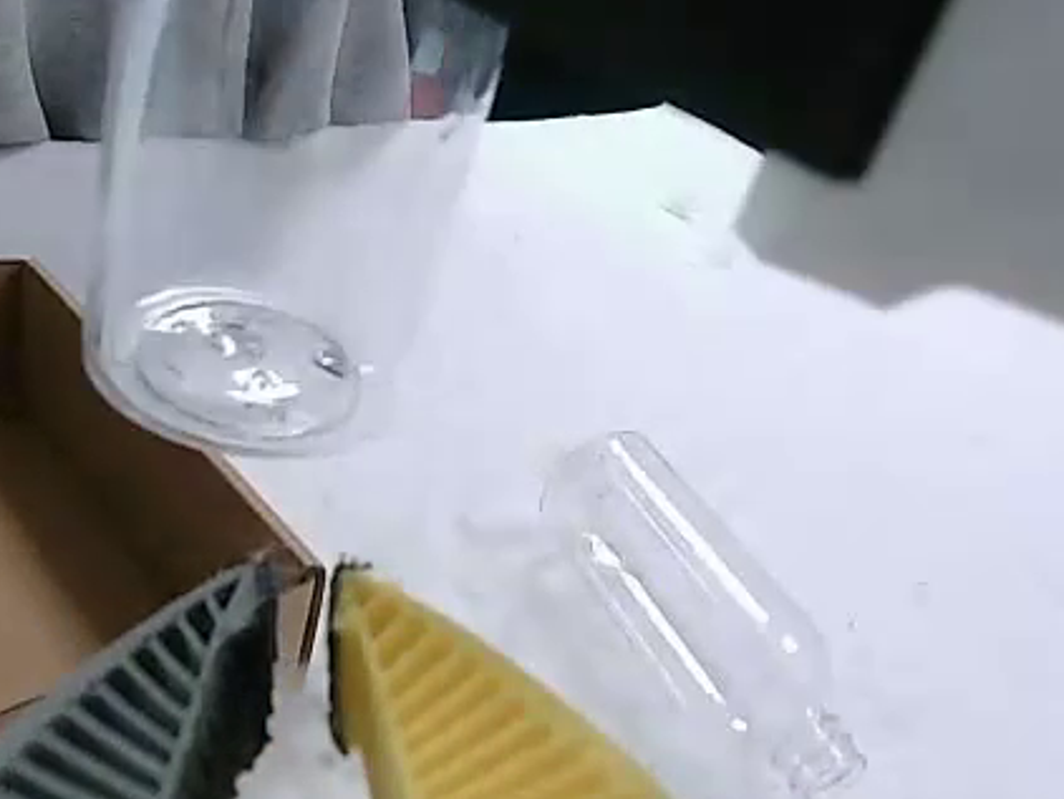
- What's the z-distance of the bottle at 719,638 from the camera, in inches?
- The depth is 13.1 in.
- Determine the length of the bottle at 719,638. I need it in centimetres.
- About 13.0 cm.
